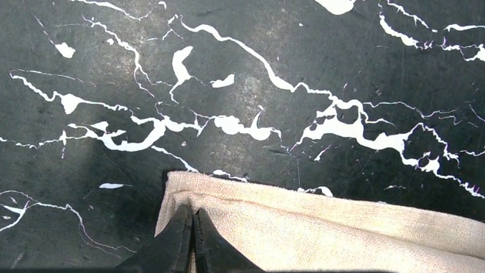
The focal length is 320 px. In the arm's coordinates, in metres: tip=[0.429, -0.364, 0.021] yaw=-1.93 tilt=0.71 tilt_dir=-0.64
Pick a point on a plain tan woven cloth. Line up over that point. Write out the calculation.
Plain tan woven cloth: pixel (297, 231)
Where the gripper would land: (190, 209)
Offset right in the picture ≈ 0.055 m
Offset up in the picture ≈ -0.015 m
Picture right, in the arm's axes = (cos(yaw), sin(yaw)) = (cos(-1.93), sin(-1.93)) = (-0.352, -0.936)
Picture up, in the arm's axes = (-sin(yaw), cos(yaw)) = (0.936, -0.352)
Move = offset right * picture right + offset up * picture up = 0.055 * (-0.352, -0.936) + (-0.015) * (0.936, -0.352) = (-0.033, -0.046) m
Target = tip + move = (0.429, -0.364) + (-0.033, -0.046) = (0.396, -0.410) m
Length of the move = sqrt((-0.033)^2 + (-0.046)^2) = 0.057 m
Already lined up (within 0.02 m)? 0.057 >= 0.02, so no
